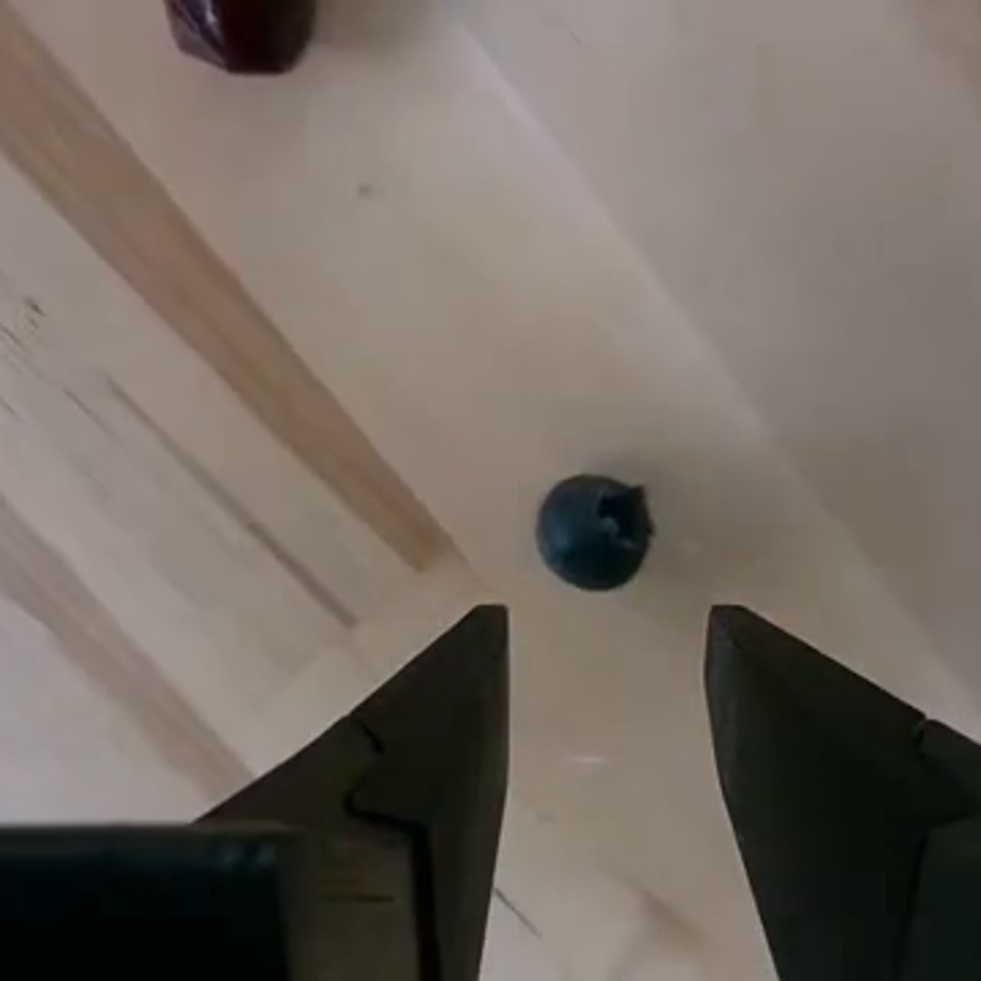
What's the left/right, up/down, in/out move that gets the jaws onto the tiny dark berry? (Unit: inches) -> Left: 0.1 in, up: 0.5 in, forward: 0.4 in
